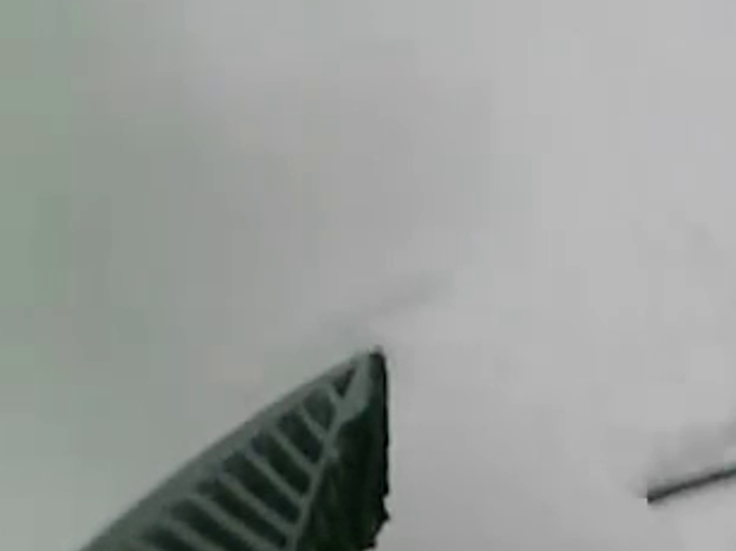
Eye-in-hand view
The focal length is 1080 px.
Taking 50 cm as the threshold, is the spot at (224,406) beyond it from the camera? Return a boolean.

false

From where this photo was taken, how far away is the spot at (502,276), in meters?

0.270 m

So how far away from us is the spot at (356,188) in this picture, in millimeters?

284 mm

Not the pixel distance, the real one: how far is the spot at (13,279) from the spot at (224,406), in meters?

0.080 m

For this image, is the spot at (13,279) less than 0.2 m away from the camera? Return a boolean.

false

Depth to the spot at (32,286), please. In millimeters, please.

335 mm

